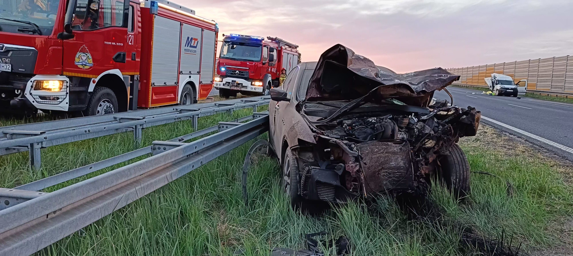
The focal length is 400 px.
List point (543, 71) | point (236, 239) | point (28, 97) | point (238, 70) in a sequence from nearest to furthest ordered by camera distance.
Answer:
point (236, 239) → point (28, 97) → point (238, 70) → point (543, 71)

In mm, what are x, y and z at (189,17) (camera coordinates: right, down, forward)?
(-3040, -3475, 12680)

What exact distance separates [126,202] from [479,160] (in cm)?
492

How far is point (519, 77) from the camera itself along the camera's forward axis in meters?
41.4

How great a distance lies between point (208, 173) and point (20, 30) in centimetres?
493

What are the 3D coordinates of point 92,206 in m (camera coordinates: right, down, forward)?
(-1.23, 0.50, 2.57)

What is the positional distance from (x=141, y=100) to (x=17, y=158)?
6.00 meters

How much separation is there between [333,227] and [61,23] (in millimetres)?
6554

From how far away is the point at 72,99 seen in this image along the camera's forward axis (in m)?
7.55

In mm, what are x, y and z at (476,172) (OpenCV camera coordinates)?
(2350, 553, 4996)

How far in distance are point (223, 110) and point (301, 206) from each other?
5.26m

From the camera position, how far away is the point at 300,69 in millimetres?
5676

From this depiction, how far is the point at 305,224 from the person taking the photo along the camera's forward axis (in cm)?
357

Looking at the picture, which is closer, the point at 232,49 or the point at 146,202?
the point at 146,202

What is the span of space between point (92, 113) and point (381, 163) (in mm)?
6725

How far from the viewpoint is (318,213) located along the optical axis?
3.78 metres

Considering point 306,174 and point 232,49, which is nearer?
point 306,174

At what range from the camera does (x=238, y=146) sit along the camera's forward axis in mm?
5621

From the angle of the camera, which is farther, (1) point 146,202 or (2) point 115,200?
(1) point 146,202

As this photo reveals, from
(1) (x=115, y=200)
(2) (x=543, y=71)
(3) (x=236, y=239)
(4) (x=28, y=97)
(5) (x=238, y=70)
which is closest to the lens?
(1) (x=115, y=200)

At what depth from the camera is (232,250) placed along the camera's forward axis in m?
3.06

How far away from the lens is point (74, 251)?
9.05ft

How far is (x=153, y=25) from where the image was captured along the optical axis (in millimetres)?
10422
